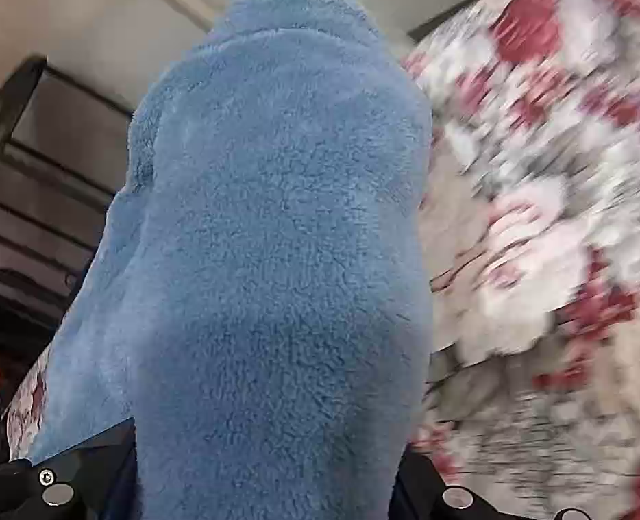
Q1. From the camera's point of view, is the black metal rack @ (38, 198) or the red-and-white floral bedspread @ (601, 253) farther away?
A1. black metal rack

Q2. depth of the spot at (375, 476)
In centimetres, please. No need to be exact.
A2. 8

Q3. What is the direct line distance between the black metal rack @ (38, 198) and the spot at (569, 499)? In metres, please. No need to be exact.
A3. 1.35

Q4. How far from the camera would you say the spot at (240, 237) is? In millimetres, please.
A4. 88

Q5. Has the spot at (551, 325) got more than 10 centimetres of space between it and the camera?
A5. yes

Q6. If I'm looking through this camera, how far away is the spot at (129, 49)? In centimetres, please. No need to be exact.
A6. 75

